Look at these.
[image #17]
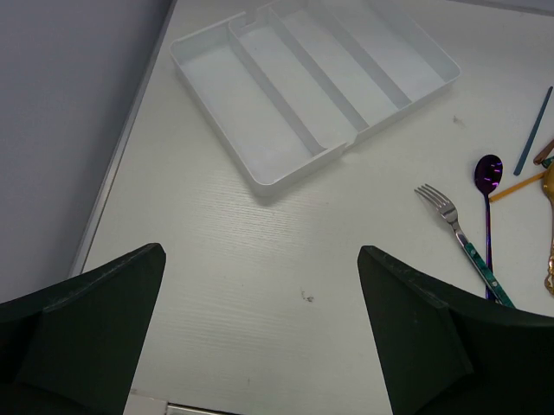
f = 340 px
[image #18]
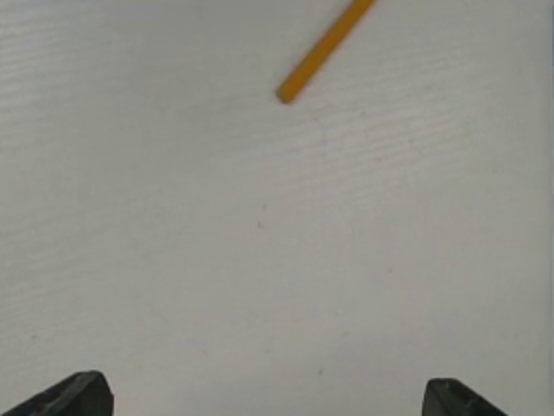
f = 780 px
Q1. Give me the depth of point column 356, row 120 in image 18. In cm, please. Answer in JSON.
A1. {"estimate_cm": 33.6}

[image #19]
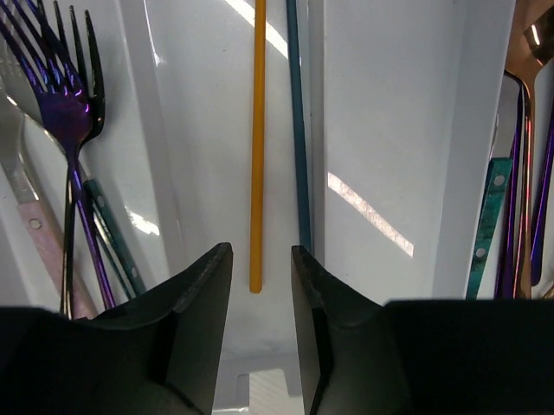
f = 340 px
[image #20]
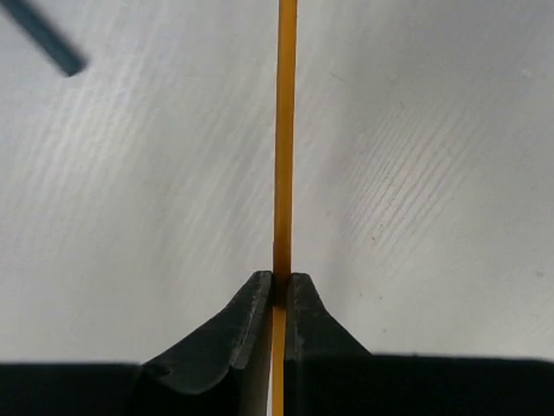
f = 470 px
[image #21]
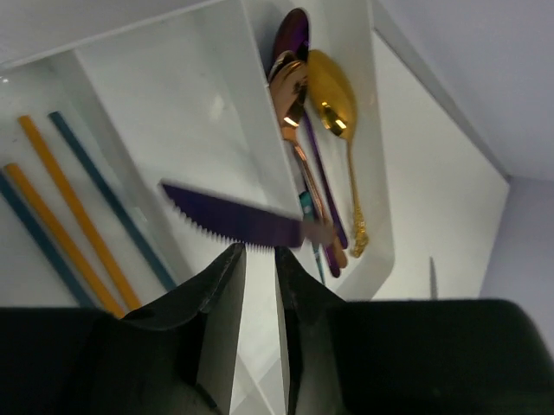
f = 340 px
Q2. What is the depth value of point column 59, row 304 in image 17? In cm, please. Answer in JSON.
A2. {"estimate_cm": 8.1}

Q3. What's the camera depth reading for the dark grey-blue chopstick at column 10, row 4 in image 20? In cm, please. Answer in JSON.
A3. {"estimate_cm": 15.6}

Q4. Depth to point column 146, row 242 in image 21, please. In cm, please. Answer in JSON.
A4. {"estimate_cm": 17.8}

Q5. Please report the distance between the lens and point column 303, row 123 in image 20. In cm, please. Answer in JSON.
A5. {"estimate_cm": 17.4}

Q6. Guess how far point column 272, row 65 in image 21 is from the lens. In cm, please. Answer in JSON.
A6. {"estimate_cm": 20.0}

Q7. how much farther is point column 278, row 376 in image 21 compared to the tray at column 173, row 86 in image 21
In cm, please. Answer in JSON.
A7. {"estimate_cm": 10.3}

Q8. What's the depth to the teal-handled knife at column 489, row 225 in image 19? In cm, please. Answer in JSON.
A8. {"estimate_cm": 19.9}

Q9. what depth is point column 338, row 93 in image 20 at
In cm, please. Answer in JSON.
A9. {"estimate_cm": 16.9}

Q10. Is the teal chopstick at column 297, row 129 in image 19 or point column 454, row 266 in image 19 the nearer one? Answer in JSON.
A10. {"estimate": "teal chopstick at column 297, row 129 in image 19"}

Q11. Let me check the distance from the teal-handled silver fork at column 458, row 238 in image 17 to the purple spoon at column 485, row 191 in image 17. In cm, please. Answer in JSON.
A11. {"estimate_cm": 8.5}

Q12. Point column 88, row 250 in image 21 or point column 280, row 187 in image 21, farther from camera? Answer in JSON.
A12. {"estimate": "point column 280, row 187 in image 21"}

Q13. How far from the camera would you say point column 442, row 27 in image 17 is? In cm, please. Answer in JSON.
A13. {"estimate_cm": 57.1}

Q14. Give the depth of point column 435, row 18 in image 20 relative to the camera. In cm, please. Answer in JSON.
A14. {"estimate_cm": 15.8}

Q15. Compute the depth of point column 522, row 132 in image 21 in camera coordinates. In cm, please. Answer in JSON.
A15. {"estimate_cm": 50.8}

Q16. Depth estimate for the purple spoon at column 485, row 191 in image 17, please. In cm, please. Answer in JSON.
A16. {"estimate_cm": 46.7}

